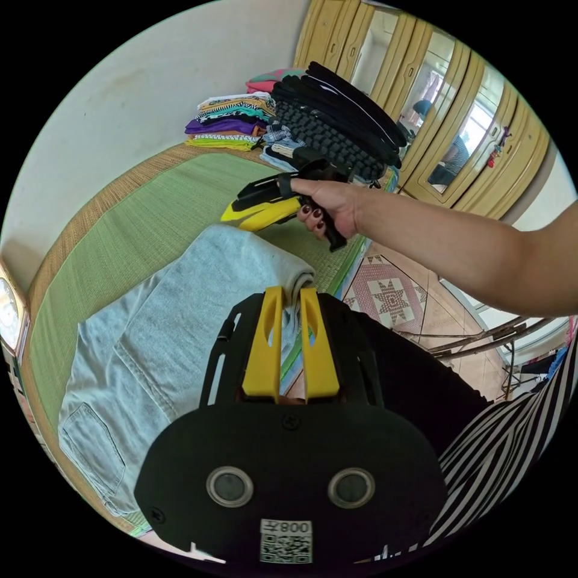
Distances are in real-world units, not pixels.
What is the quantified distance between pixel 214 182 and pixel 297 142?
28.6 cm

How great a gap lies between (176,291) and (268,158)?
1.831 ft

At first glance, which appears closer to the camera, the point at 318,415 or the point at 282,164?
the point at 318,415

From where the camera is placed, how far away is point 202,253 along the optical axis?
291mm

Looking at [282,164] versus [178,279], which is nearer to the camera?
[178,279]

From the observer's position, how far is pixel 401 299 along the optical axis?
3.433ft

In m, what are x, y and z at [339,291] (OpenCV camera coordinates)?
(0.086, -0.004, 0.311)

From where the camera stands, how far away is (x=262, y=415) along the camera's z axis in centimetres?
4.9

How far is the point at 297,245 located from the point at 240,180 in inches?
12.80

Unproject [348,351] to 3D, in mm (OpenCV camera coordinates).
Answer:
(27, 28, 76)

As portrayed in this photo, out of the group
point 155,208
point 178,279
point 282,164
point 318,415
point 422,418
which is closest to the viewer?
point 318,415

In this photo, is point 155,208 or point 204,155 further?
point 204,155

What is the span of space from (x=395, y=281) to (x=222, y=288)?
1.196 metres

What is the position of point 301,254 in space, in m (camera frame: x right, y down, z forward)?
(0.017, -0.074, 0.318)

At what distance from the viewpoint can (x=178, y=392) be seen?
19.2cm

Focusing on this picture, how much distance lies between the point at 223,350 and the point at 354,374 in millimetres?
62

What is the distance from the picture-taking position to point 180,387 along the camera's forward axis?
0.643ft

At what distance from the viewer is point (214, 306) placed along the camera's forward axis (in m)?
0.254

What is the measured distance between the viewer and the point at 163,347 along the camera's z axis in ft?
0.707

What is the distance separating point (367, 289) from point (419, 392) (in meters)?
0.868

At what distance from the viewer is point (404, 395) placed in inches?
8.41

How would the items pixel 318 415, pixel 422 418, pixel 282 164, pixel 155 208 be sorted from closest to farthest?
pixel 318 415, pixel 422 418, pixel 155 208, pixel 282 164

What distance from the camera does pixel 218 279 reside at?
0.275 metres
